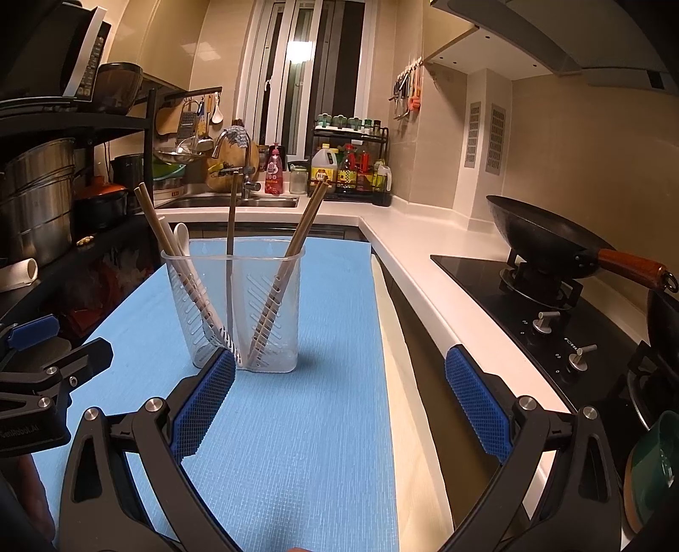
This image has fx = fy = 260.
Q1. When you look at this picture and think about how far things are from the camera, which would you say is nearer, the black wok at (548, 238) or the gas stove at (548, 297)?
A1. the black wok

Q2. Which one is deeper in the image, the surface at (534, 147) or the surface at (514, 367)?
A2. the surface at (534, 147)

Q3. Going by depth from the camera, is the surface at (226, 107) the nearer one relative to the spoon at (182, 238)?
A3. nope

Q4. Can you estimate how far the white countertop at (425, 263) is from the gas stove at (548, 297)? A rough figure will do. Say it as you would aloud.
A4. eleven inches

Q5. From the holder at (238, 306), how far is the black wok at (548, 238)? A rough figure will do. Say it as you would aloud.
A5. eighteen inches

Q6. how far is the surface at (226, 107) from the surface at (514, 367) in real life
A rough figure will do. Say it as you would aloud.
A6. sixty-five inches

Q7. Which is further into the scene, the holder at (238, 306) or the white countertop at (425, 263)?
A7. the white countertop

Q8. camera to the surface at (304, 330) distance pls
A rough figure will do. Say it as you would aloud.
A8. fifteen inches

